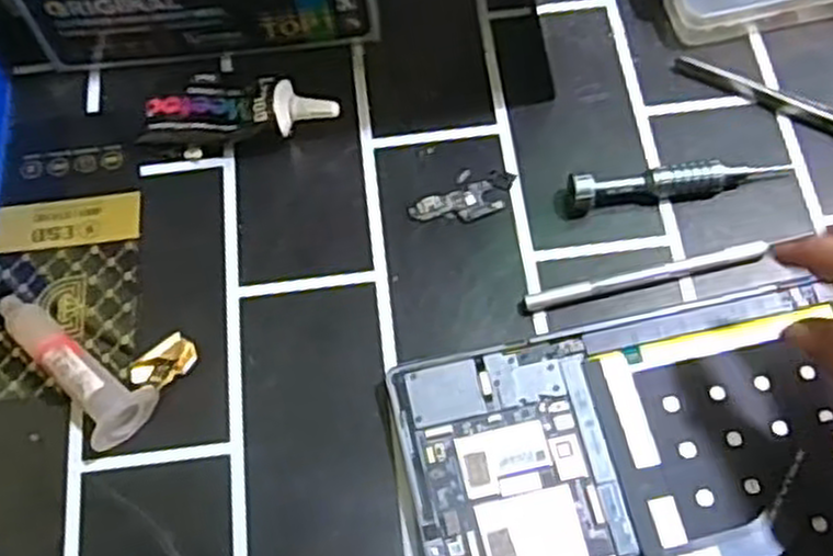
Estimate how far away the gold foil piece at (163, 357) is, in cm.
37.9
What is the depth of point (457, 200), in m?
0.413
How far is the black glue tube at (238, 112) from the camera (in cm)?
42.8
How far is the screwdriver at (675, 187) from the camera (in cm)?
40.4
